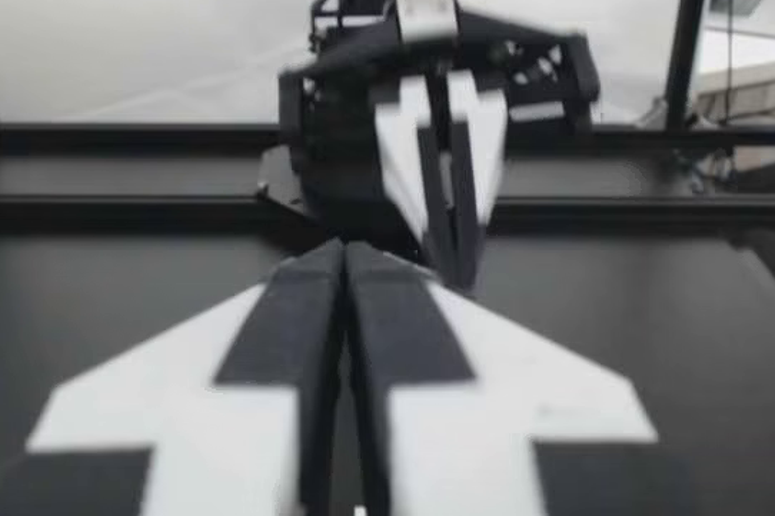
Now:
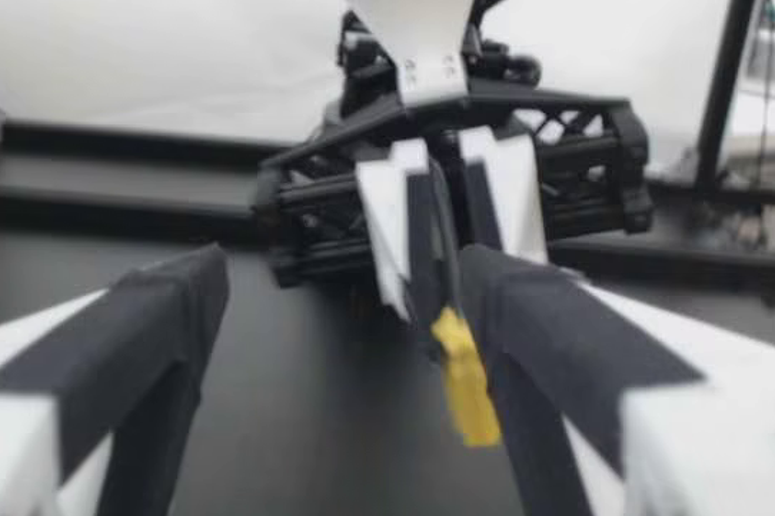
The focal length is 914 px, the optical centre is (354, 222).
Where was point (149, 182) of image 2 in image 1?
[141, 175]
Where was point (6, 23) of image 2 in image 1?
out of view
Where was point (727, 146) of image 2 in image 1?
[697, 88]
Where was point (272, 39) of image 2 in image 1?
[246, 19]
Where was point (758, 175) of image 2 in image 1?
[726, 116]
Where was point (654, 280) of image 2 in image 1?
[627, 232]
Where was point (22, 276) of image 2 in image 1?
[32, 282]
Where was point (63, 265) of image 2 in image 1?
[69, 267]
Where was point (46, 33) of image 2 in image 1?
[26, 35]
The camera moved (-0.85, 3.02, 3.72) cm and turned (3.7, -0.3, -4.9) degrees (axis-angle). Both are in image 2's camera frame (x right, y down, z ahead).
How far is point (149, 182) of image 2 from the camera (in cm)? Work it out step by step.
Match in image 1: (141, 175)
Lens distortion: small
Corrected for the turn = (141, 175) rotated by (-3.7, 0.3, 4.9) degrees = (149, 216)
Shift in y = 216 − 182 = 34 px
Pixels from centre = 216 − 222 = -6 px
Depth = (focal length × move down − pixels from centre × move ahead) / shift = (914 × 3.02 − (-6) × 3.72) / 34 = (2760.28 − (-22.32)) / 34 = 2782.6 / 34 = 81.8 cm
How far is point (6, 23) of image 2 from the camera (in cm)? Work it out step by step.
Match in image 1: out of view, so can't triangulate
Estimated depth ≈ 91.4 cm
